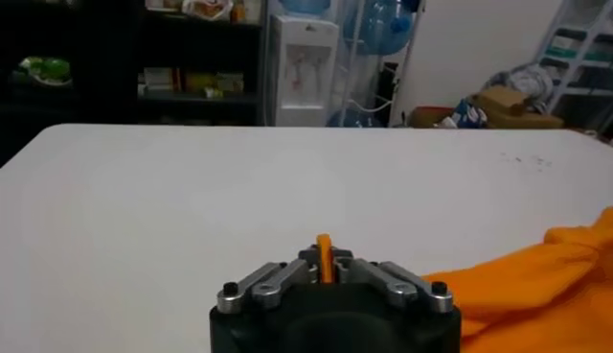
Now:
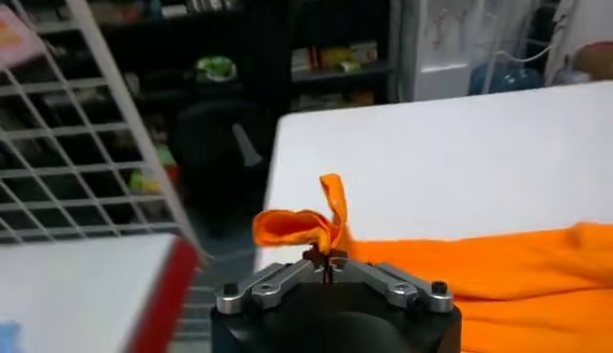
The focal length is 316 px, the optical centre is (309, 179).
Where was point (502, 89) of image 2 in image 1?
hidden
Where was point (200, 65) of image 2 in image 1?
[24, 63]
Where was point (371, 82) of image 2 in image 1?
[238, 112]
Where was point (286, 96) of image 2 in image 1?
[126, 112]
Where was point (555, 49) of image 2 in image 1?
[392, 105]
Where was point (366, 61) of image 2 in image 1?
[231, 91]
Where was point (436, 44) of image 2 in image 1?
[295, 84]
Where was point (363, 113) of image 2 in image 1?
[152, 131]
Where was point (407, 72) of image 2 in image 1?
[271, 107]
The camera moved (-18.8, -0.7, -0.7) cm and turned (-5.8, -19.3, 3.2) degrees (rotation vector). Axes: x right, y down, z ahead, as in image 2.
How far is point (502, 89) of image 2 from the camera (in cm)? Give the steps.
Match in image 1: hidden, so can't triangulate
Depth by eye ≈ 168.5 cm
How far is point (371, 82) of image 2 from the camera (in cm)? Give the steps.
Match in image 1: (238, 112)
Lens distortion: small
Corrected for the turn = (238, 112) rotated by (5.8, 19.3, -3.2) degrees = (341, 80)
Shift in x = 341 - 371 = -30 px
Pixels from centre = 341 - 309 = 32 px
Depth = (focal length * move right - pixels from centre * move ahead) / shift = (316 * (-18.8) - 32 * (-0.7)) / (-30) = (-5940.8 - (-22.4)) / (-30) = -5918.4 / (-30) = 197.3 cm
